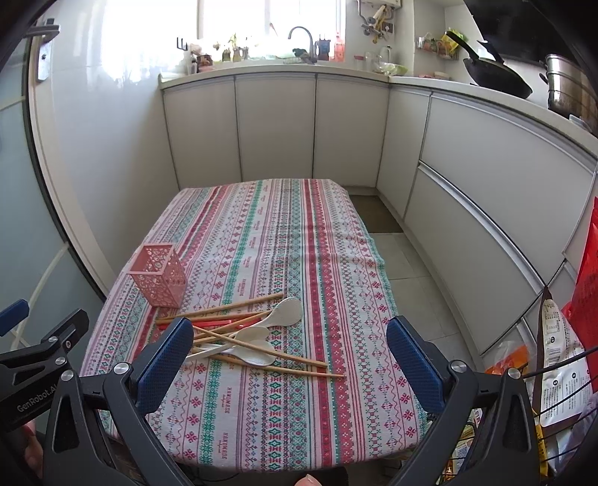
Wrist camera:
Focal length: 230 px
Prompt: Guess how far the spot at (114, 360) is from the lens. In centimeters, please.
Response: 28.3 cm or so.

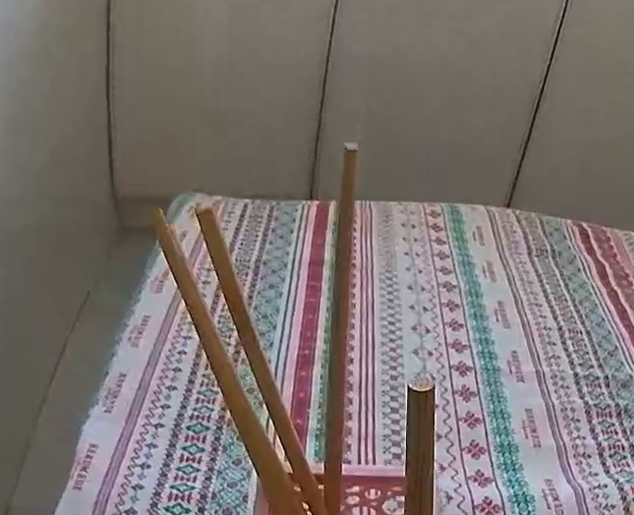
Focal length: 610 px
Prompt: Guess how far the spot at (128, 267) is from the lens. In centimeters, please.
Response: 114.0 cm or so.

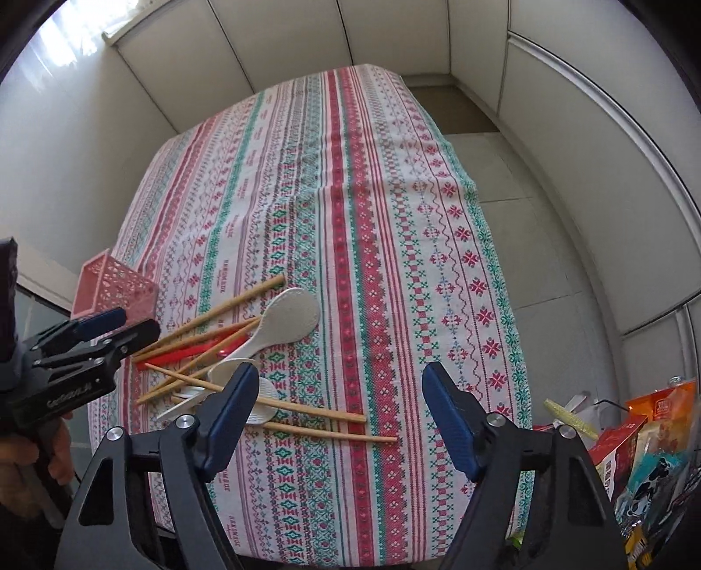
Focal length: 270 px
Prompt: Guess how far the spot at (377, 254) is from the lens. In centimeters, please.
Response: 25.9 cm or so.

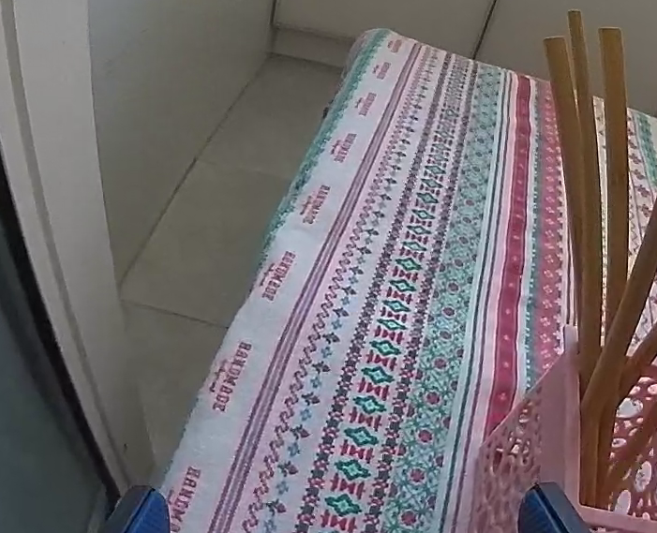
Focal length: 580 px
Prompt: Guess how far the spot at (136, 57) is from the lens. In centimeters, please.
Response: 57.2 cm or so.

